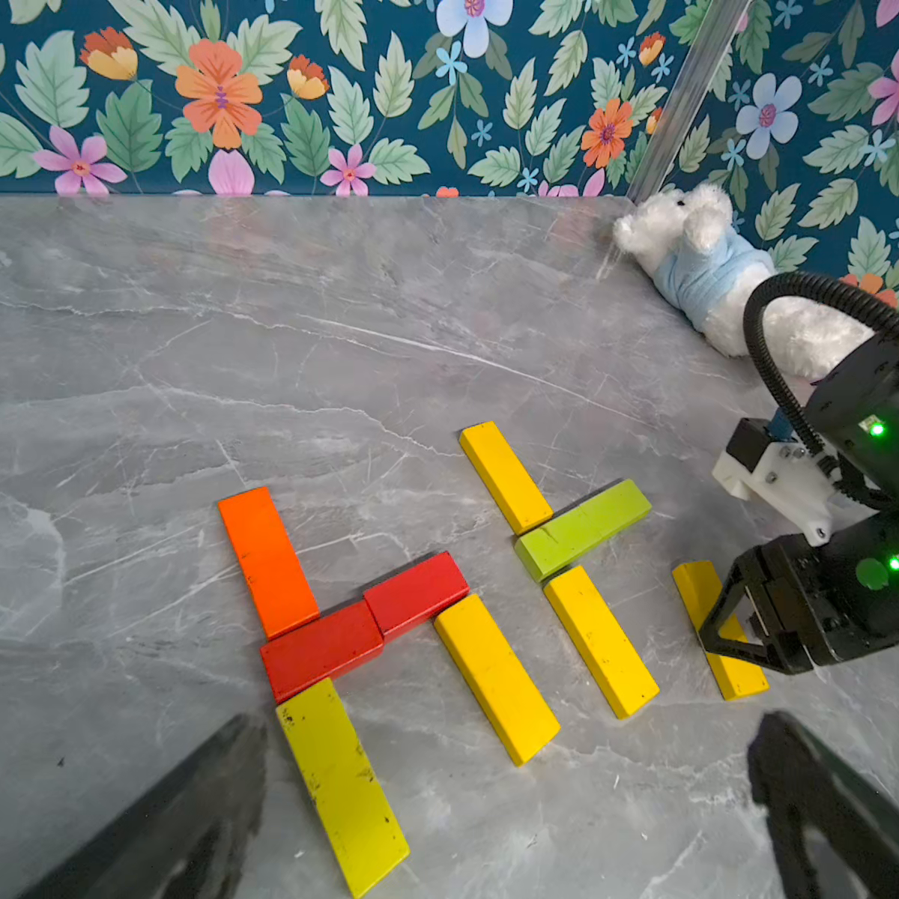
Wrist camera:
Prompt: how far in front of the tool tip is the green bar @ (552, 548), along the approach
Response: In the pointing direction, the distance still to close between the jaws and the green bar @ (552, 548) is 22.9 cm.

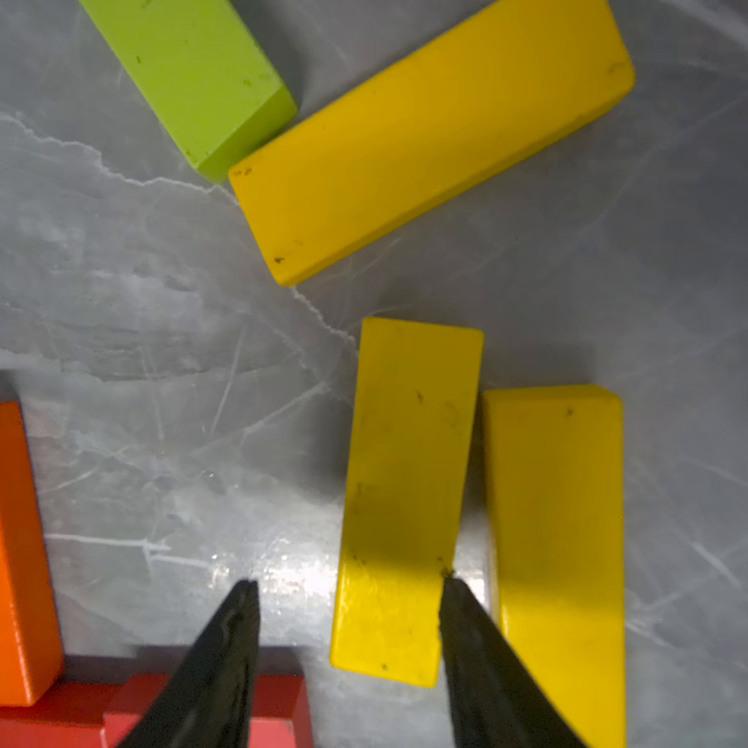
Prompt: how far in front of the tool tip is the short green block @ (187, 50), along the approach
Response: In the pointing direction, the distance still to close between the jaws and the short green block @ (187, 50) is 6.3 cm.

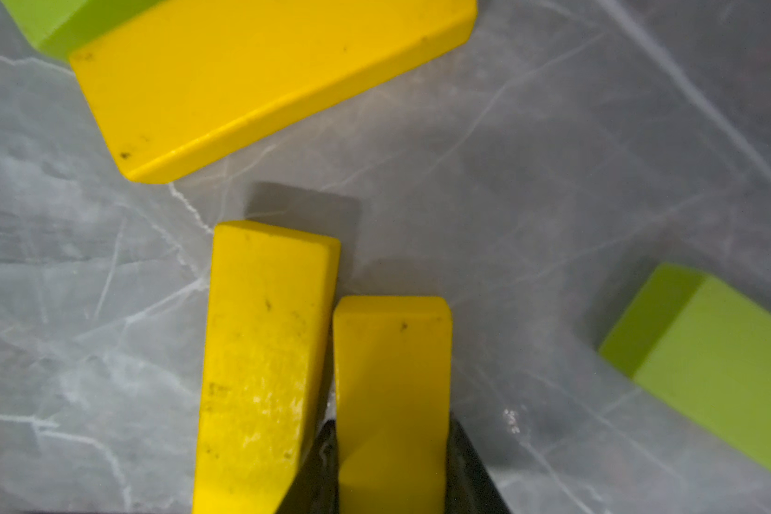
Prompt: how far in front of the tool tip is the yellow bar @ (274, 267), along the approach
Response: In the pointing direction, the distance still to close between the jaws and the yellow bar @ (274, 267) is 0.6 cm.

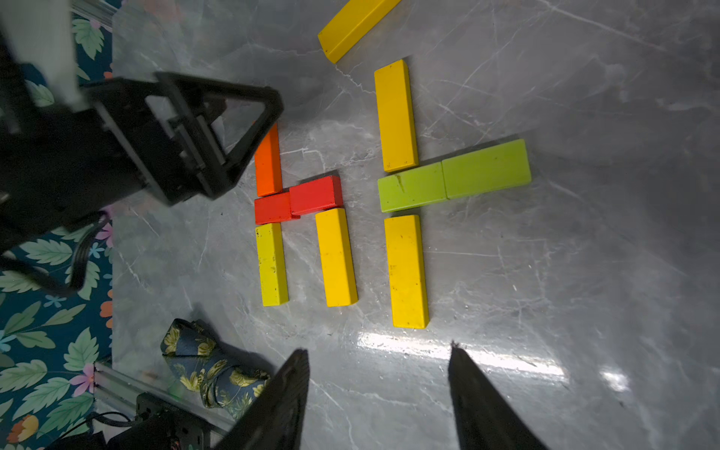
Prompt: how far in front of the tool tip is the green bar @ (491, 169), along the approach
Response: In the pointing direction, the distance still to close between the jaws and the green bar @ (491, 169) is 12.3 cm.

